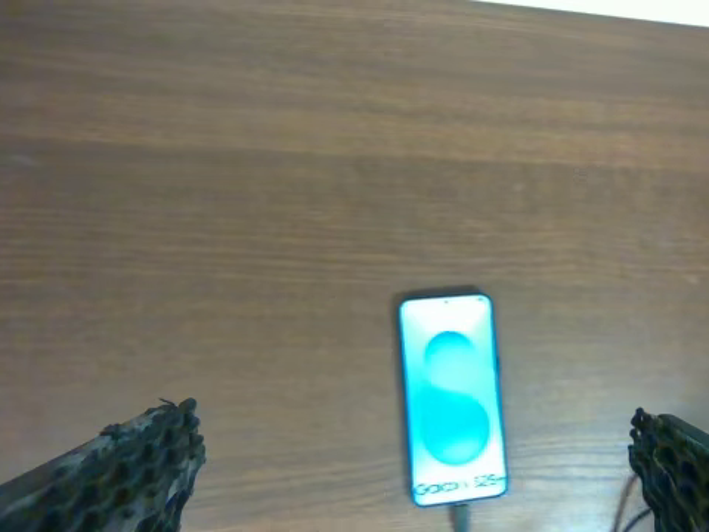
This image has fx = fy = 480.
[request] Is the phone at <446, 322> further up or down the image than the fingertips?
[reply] The phone at <446, 322> is further up in the image.
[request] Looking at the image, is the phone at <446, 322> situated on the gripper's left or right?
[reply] Confirmed: right.
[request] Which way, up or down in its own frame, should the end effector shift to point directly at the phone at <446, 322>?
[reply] Move down.
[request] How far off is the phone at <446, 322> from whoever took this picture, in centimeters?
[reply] The phone at <446, 322> sits about 37.9 cm away.
